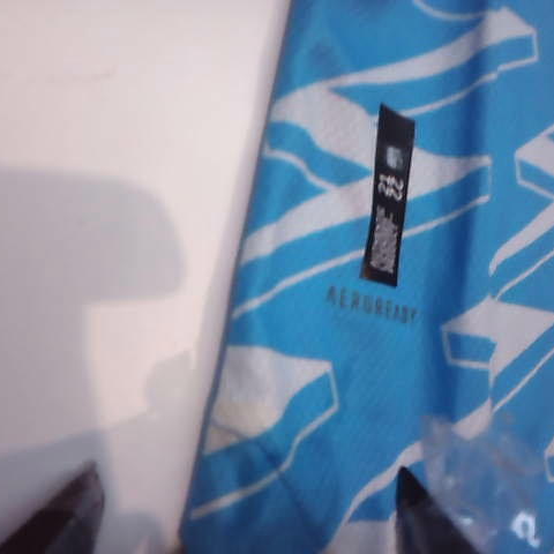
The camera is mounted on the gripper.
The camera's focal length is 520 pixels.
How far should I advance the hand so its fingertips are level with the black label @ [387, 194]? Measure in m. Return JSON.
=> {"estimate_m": 0.077}
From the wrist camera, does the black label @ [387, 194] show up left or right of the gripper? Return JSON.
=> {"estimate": "right"}
